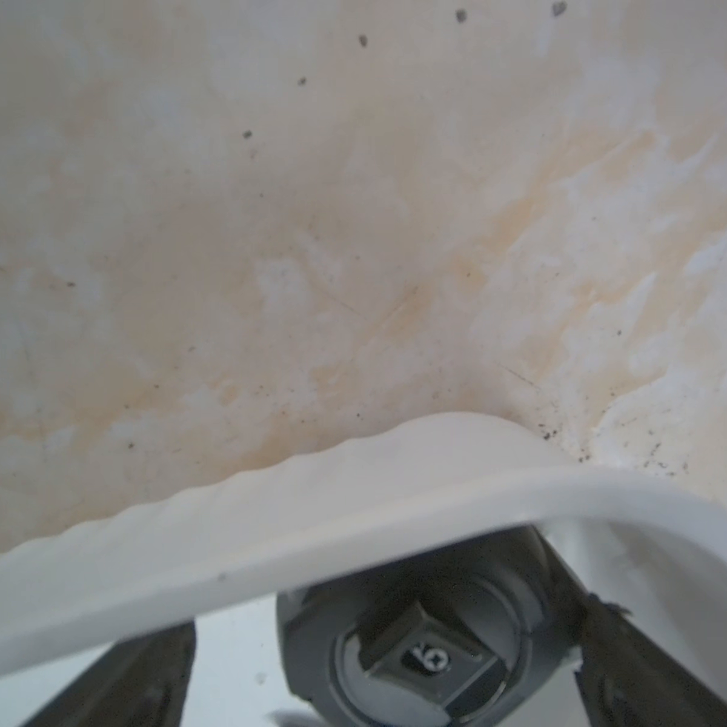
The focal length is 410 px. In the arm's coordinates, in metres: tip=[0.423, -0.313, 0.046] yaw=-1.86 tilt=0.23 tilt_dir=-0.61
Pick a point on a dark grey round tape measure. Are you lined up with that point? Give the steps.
Dark grey round tape measure: pixel (428, 637)
Spot straight below the gripper: (370, 616)
Error right in the image ≈ 0.011 m
Error up in the image ≈ 0.005 m (measured parallel to the ground, though from here the point appears below the landing spot)
Image right, in the arm's axes = (cos(yaw), sin(yaw)) = (cos(-1.86), sin(-1.86)) = (-0.285, -0.958)
Image up, in the arm's axes = (-sin(yaw), cos(yaw)) = (0.958, -0.285)
Move = error right × image right + error up × image up = 0.011 × (-0.285, -0.958) + 0.005 × (0.958, -0.285) = (0.002, -0.012) m
New position = tip + move = (0.423, -0.313) + (0.002, -0.012) = (0.425, -0.325) m
Distance to move = √(0.002² + (-0.012)²) = 0.012 m
Lined up (within 0.02 m)? 0.012 < 0.02, so yes
